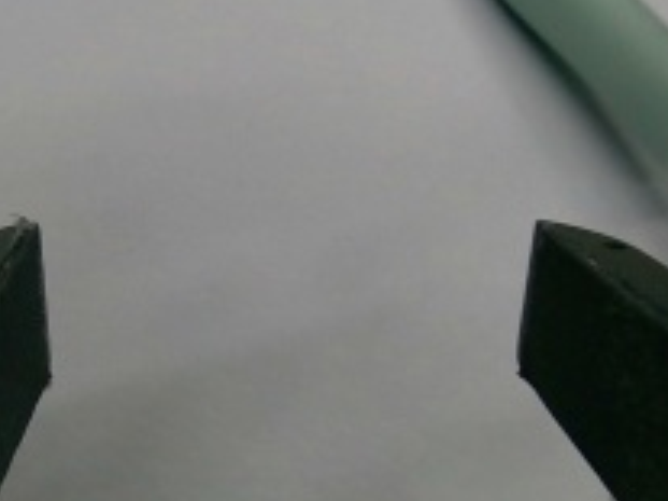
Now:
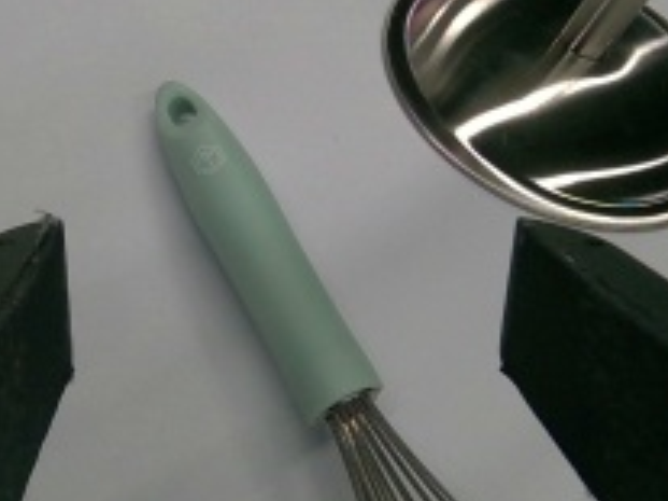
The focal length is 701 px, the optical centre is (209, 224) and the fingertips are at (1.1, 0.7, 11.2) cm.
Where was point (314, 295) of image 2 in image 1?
[664, 43]
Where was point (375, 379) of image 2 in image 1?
out of view
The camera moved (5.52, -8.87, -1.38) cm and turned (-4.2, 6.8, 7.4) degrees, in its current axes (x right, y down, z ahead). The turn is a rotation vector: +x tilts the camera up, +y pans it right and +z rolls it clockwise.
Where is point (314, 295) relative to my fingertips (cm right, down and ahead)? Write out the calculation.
Match in image 1: (664, 43)
Lens distortion: small
Corrected for the turn = (664, 43) rotated by (4.2, -6.8, -7.4) degrees = (535, -49)
Disparity in y = -49 - 295 = -344 px
Pixels from centre = -49 - 224 = -273 px
Depth = (focal length × move down - pixels from centre × move ahead) / disparity = (701 × (-8.87) - (-273) × (-1.38)) / (-344) = (-6217.87 - 376.74) / (-344) = -6594.61 / (-344) = 19.2 cm
Right of the camera = (x - centre x) × depth / focal length = (314 - 209) × 19.2 / 701 = 2.9 cm
Down from the camera = (y - centre y) × depth / focal length = (295 - 224) × 19.2 / 701 = 1.9 cm
Offset = (right, down, depth) - fingertips = (2.9, 1.9, 19.2) - (1.1, 0.7, 11.2) = (1.8, 1.2, 8.0) cm
Would the fingertips close on that exact spot? no
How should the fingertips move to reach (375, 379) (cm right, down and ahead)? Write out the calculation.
Match in image 1: out of view, so can't triangulate
Estimated depth ≈ 17.7 cm
Right of the camera = (x - centre x) × depth / focal length = (375 - 209) × 17.7 / 701 = 4.2 cm
Down from the camera = (y - centre y) × depth / focal length = (379 - 224) × 17.7 / 701 = 3.9 cm
Offset = (right, down, depth) - fingertips = (4.2, 3.9, 17.7) - (1.1, 0.7, 11.2) = (3.1, 3.2, 6.5) cm
Would the fingertips close on that exact spot? no
